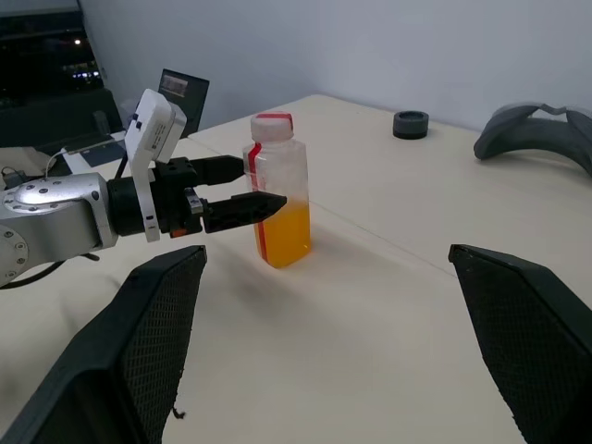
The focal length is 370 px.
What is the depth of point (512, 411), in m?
0.07
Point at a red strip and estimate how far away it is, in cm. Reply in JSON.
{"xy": [257, 147], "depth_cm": 32.9}
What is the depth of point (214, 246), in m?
0.43
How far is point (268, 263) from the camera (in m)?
0.39
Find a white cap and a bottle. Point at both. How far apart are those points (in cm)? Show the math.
White cap: at (270, 127), depth ≈ 31.7 cm
Bottle: at (276, 168), depth ≈ 33.2 cm
Difference across the image ≈ 3.5 cm
Depth difference = 33.2 - 31.7 = 1.5 cm
Distance = √(difference across the image² + depth difference²) = √(3.5² + 1.5²) = 3.8 cm
